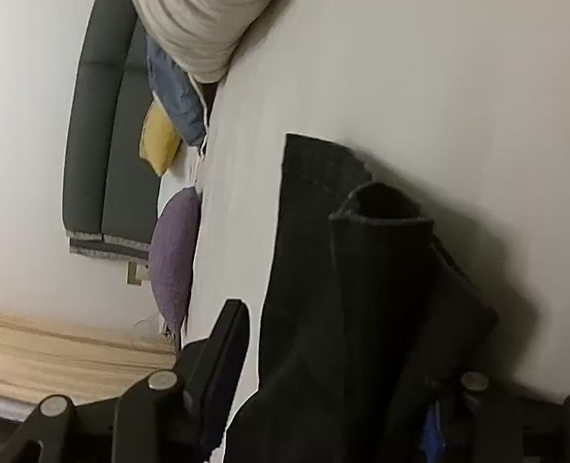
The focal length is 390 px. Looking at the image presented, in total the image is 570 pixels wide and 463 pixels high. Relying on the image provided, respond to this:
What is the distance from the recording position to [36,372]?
67.70 inches

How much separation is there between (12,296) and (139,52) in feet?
5.733

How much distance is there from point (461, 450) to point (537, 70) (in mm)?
110

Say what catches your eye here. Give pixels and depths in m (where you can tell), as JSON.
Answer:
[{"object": "grey headboard", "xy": [95, 126], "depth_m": 1.874}, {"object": "purple pillow", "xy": [176, 257], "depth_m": 1.132}, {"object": "yellow pillow", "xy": [160, 145], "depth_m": 1.536}, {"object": "pants", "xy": [351, 338]}]

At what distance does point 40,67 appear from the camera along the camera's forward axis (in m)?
1.743

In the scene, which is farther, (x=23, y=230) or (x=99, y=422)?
(x=23, y=230)

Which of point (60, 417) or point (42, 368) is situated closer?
point (60, 417)

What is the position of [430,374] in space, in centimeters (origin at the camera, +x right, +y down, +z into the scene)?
(3.4, 3.4, 8.2)

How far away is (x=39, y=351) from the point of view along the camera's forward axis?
1.879 m

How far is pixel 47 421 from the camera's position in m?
0.059

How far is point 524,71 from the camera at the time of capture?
0.099 m

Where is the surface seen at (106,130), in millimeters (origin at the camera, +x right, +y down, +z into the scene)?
(-986, -538, 1895)

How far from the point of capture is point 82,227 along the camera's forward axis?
2022 millimetres

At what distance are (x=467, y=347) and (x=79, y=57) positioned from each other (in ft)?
7.640

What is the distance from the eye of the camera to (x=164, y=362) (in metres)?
2.140

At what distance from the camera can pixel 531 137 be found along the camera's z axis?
97mm

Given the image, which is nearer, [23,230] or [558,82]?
[558,82]
